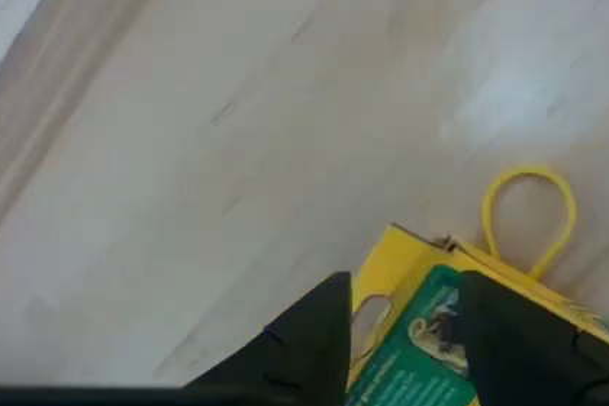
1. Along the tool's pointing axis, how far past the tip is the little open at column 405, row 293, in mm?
Approx. 7 mm
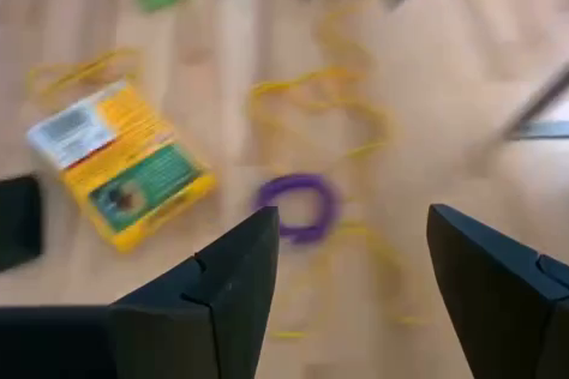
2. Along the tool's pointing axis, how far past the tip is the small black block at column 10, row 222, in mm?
Approx. 86 mm
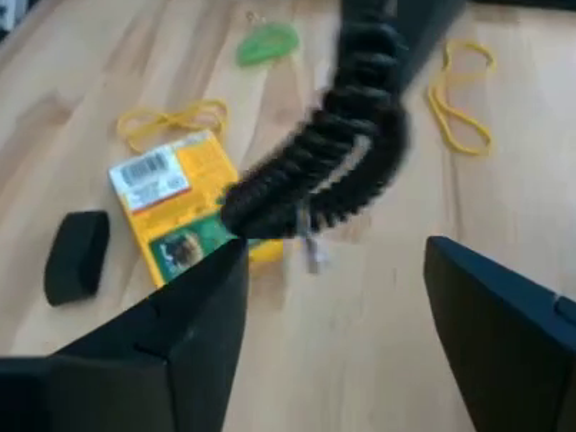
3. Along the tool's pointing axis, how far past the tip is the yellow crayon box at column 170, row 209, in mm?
Approx. 158 mm
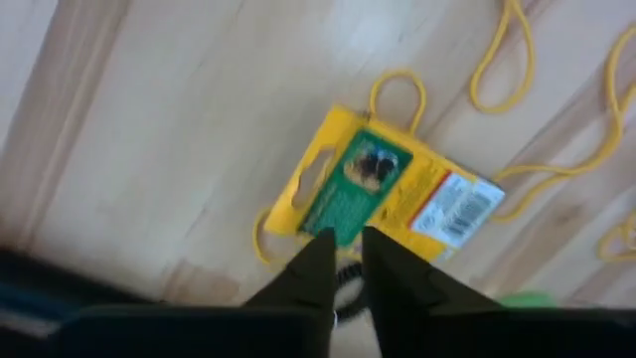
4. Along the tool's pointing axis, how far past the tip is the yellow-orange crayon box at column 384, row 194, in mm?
Approx. 46 mm
